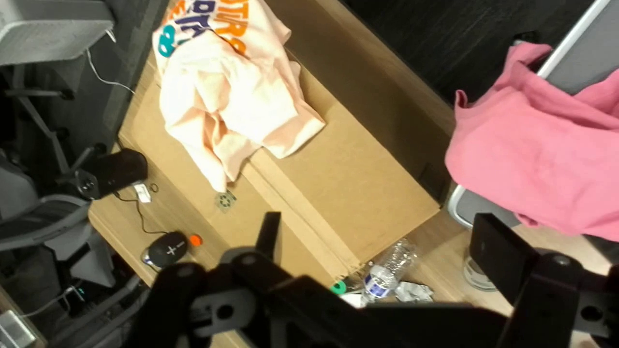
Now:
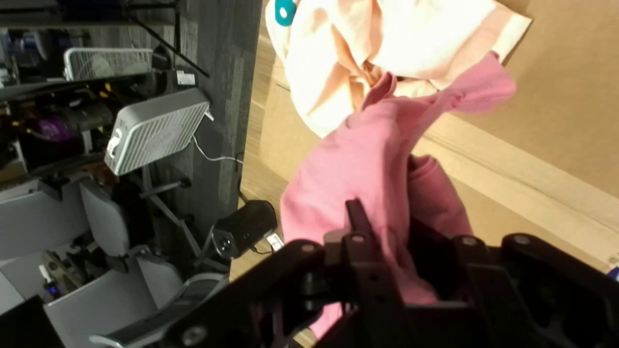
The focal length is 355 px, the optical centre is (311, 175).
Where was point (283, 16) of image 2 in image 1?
[163, 51]
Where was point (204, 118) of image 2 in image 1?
[104, 36]
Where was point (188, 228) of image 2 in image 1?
[59, 142]
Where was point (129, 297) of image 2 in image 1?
out of view
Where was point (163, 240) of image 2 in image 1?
[24, 146]
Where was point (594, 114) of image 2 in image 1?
[345, 193]
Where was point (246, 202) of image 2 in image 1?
[122, 148]
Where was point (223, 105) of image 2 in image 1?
[129, 31]
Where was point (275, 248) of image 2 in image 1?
[141, 198]
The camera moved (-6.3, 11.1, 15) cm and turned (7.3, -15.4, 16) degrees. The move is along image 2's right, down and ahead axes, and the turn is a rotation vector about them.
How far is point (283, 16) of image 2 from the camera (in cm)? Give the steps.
Match in image 1: (163, 51)
Lens distortion: small
Without the rotation = (163, 51) rotated by (-7.3, 15.4, -16) degrees = (249, 135)
Parallax in y = 135 − 16 = 119 px
Pixels from centre = 135 − 175 = -40 px
Depth = (focal length × move down − pixels from centre × move ahead) / parallax = (355 × 11.1 − (-40) × 15) / 119 = (3940.5 − (-600)) / 119 = 4540.5 / 119 = 38.2 cm
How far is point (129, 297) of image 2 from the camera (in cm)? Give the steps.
Match in image 1: out of view, so can't triangulate
Depth by eye ≈ 248.6 cm
